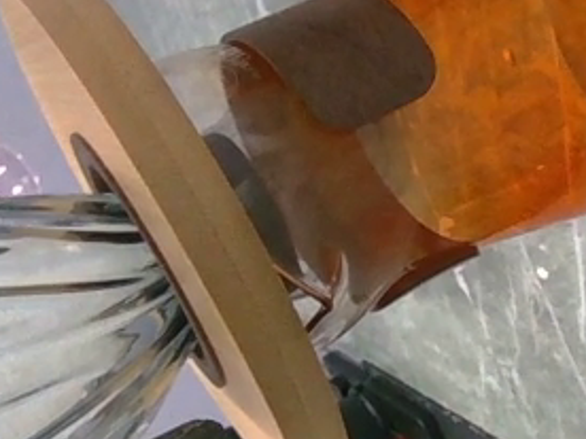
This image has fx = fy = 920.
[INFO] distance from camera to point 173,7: 69 cm
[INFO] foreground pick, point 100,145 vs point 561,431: point 100,145
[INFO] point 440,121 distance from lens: 19 cm
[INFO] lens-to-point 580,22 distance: 20 cm
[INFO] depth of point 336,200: 19 cm
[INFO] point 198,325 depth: 19 cm
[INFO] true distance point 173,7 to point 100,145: 53 cm
